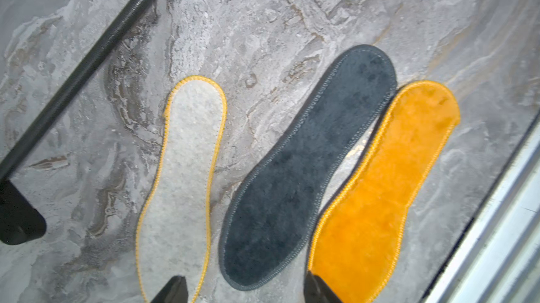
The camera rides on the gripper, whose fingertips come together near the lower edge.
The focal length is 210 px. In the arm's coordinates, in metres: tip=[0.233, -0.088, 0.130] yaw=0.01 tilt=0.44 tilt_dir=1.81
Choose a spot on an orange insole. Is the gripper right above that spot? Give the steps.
Orange insole: at (357, 235)
Spot straight below the gripper: (259, 218)
Error right in the image ~ 0.096 m
Error up in the image ~ -0.014 m
Image right, in the arm's axes = (cos(yaw), sin(yaw)) = (cos(0.01), sin(0.01)) = (1.000, 0.010)
Image up, in the arm's axes = (-sin(yaw), cos(yaw)) = (-0.010, 1.000)
Move = error right * image right + error up * image up = 0.096 * (1.000, 0.010) + (-0.014) * (-0.010, 1.000) = (0.096, -0.013) m
Goal = tip + move = (0.233, -0.088) + (0.096, -0.013) = (0.329, -0.101) m
Length of the move = sqrt(0.096**2 + (-0.013)**2) = 0.097 m
Lined up (within 0.02 m)? 0.097 >= 0.02, so no
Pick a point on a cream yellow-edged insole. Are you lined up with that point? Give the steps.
Cream yellow-edged insole: at (174, 222)
Spot straight below the gripper: (259, 218)
Error right in the image ~ -0.092 m
Error up in the image ~ -0.008 m
Image right, in the arm's axes = (cos(yaw), sin(yaw)) = (cos(0.01), sin(0.01)) = (1.000, 0.010)
Image up, in the arm's axes = (-sin(yaw), cos(yaw)) = (-0.010, 1.000)
Move = error right * image right + error up * image up = -0.092 * (1.000, 0.010) + (-0.008) * (-0.010, 1.000) = (-0.092, -0.009) m
Goal = tip + move = (0.233, -0.088) + (-0.092, -0.009) = (0.141, -0.097) m
Length of the move = sqrt((-0.092)**2 + (-0.009)**2) = 0.092 m
Lined up (within 0.02 m)? 0.092 >= 0.02, so no
